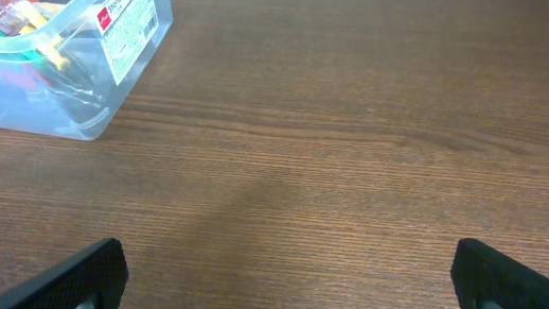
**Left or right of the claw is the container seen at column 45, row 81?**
Left.

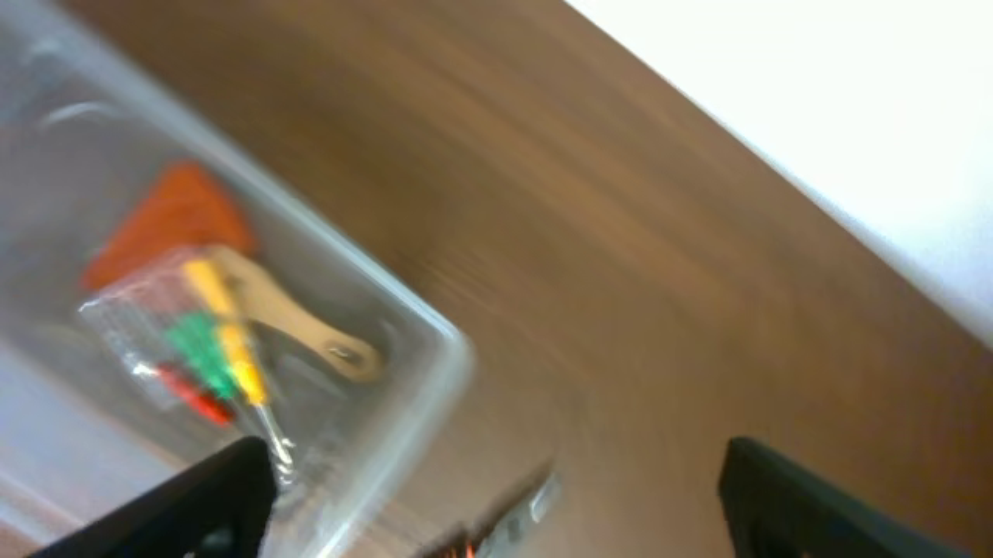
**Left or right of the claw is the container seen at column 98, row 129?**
Left.

